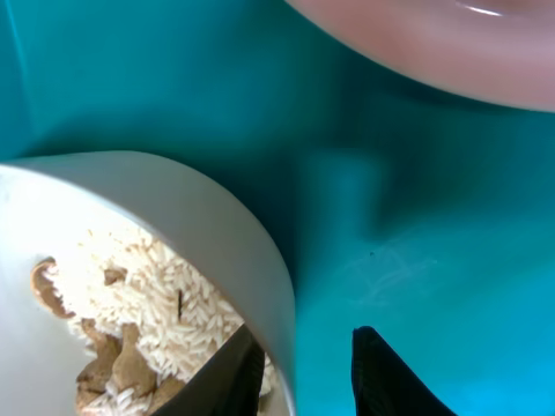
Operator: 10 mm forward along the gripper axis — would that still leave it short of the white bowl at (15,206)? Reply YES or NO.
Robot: YES.
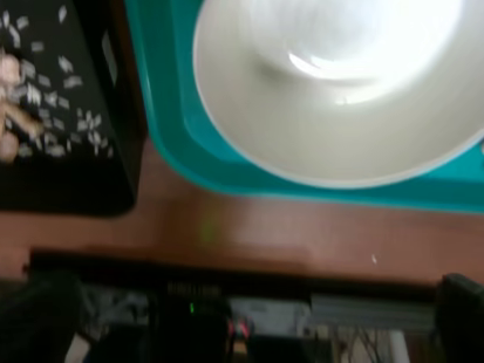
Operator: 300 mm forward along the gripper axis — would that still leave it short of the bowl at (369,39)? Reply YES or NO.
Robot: NO.
